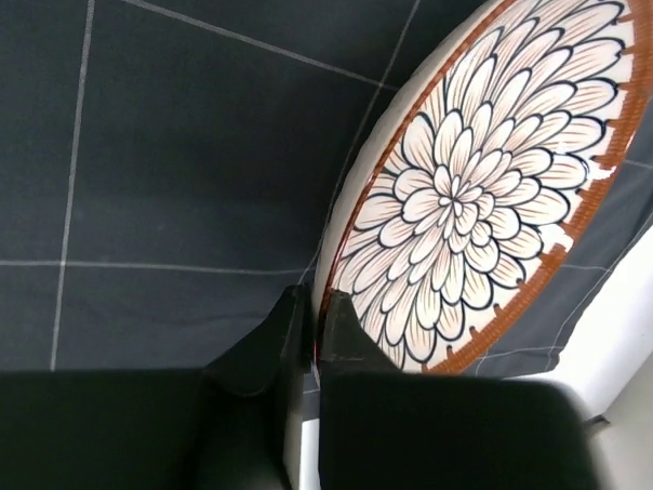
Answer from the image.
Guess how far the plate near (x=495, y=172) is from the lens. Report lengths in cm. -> Around 22.0 centimetres.
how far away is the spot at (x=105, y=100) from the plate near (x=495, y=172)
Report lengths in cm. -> Around 18.0 centimetres.
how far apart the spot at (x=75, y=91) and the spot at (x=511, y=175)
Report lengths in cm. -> Around 20.1 centimetres.
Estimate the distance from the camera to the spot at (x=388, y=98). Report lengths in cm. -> Around 17.1 centimetres.
